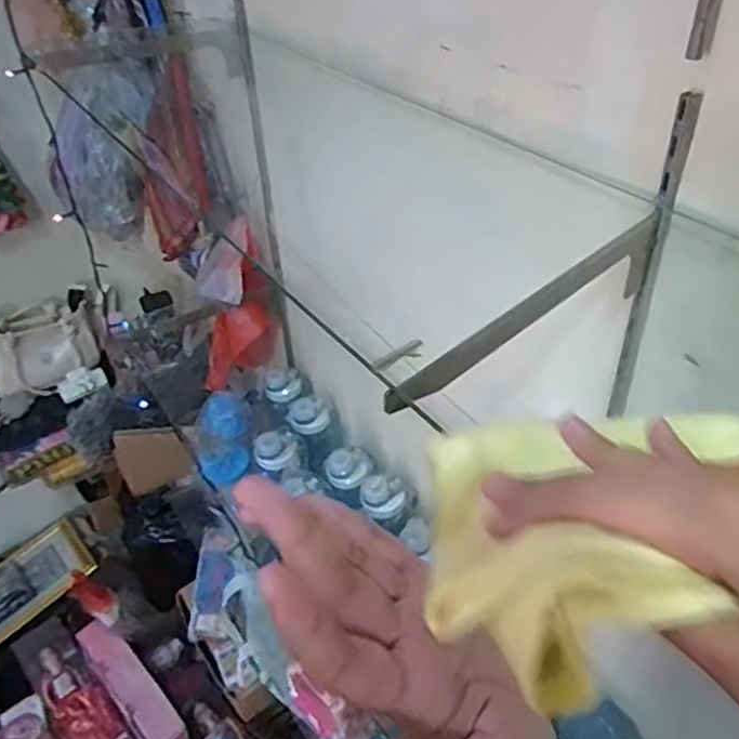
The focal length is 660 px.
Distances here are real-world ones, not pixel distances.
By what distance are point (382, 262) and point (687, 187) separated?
698mm

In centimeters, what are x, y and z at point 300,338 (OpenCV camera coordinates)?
(-11.9, -6.2, 119.4)

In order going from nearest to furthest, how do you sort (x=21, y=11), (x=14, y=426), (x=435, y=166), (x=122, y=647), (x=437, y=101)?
(x=437, y=101), (x=435, y=166), (x=21, y=11), (x=122, y=647), (x=14, y=426)

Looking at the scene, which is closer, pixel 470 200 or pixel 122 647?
pixel 470 200

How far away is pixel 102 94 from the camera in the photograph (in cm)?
114.6

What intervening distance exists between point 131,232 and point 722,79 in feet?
3.50

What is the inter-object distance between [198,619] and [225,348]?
0.53 m

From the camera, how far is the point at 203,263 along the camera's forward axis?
1.13 meters

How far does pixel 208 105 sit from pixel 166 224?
0.21m

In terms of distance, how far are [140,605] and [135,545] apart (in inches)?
7.22

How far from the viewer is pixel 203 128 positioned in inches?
41.94

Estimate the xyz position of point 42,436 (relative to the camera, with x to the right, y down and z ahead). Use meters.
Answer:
(-0.660, 0.125, 1.454)

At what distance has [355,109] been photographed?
88.4cm

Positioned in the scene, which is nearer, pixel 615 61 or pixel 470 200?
pixel 615 61

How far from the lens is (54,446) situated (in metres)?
1.45

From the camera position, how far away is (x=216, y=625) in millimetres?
1320

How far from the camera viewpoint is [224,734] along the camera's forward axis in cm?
134.0

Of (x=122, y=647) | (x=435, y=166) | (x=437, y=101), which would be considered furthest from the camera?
(x=122, y=647)

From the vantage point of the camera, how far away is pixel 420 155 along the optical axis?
3.157ft

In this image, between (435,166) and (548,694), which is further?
(435,166)

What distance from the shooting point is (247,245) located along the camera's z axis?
3.455ft

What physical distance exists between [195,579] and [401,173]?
0.91 meters

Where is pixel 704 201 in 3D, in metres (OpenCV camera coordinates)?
(0.224, -0.112, 0.409)
